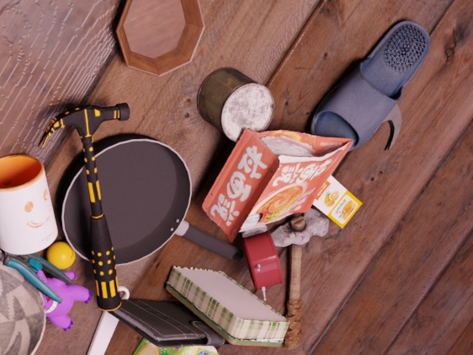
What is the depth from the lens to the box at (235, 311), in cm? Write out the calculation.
Edge pixels: (174, 266), (279, 345)
Actual size across the view ≈ 21.2 cm
Size in the image = √((279 − 174)² + (345 − 266)²) = 131 px
Focal length ≈ 770 px
Depth = focal length × actual size ÷ size in the image = 770 × 21.2 ÷ 131 = 124.6 cm
